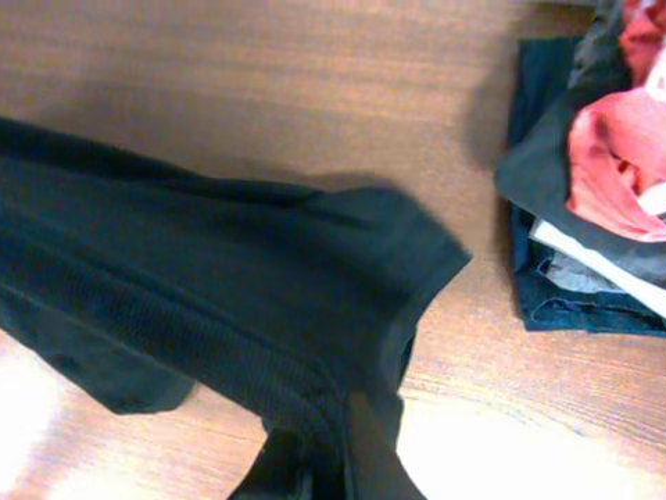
(1) i need the depth for pixel (436, 478)
In centimetres, please. Round it.
Solution: Maybe 41 centimetres.
(2) Find the real distance, not the image one, between pixel (107, 92) and pixel (236, 118). In centimetres, please. Round it.
Solution: I'd say 15 centimetres.
(3) Check whether pixel (236, 118) lies at a greater depth than pixel (586, 379).
Solution: Yes
(4) Find the distance between pixel (630, 53) and the camera. In centimetres, please. Round it.
Solution: I'd say 33 centimetres.
(5) Depth to pixel (354, 146), please. In centimetres, please. Round it.
Solution: About 46 centimetres.
(6) If you measured straight from pixel (436, 478) to pixel (586, 379) with a ruler, what would you get, in centimetres? Round it.
Solution: Best guess: 16 centimetres.
